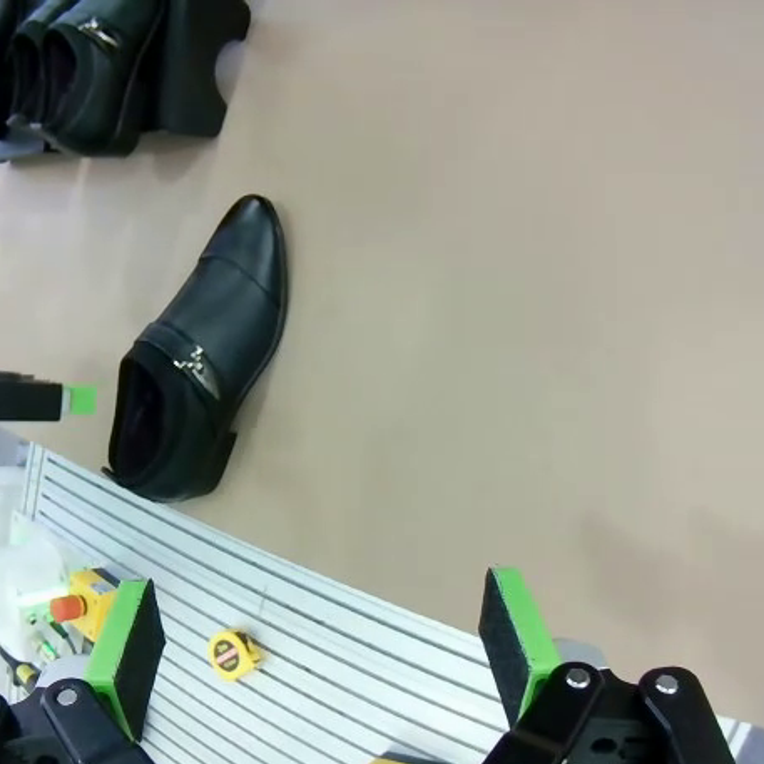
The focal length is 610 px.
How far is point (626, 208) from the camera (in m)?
0.362
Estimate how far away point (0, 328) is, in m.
0.772
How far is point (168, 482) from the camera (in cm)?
48.1
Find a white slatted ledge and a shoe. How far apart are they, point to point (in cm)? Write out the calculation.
White slatted ledge: at (361, 677), depth ≈ 60.1 cm
Shoe: at (189, 371), depth ≈ 46.5 cm
Gap in the image plane ≈ 34.6 cm
Depth gap = 60.1 − 46.5 = 13.6 cm
Total distance = √(gap in the image plane² + depth gap²) = √(34.6² + 13.6²) = 37.2 cm
